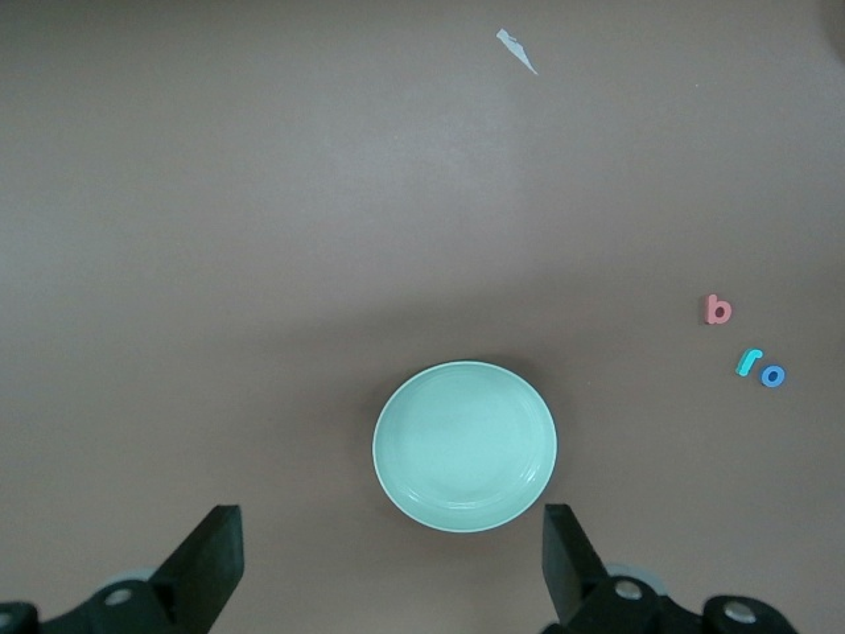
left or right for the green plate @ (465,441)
right
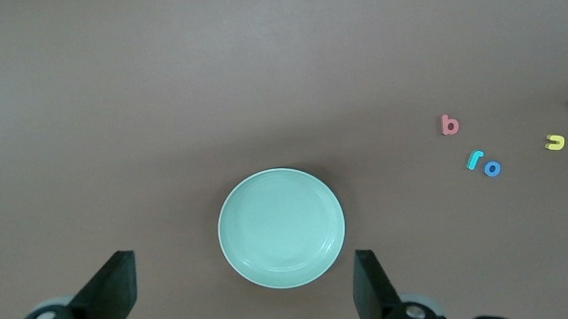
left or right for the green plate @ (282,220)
right
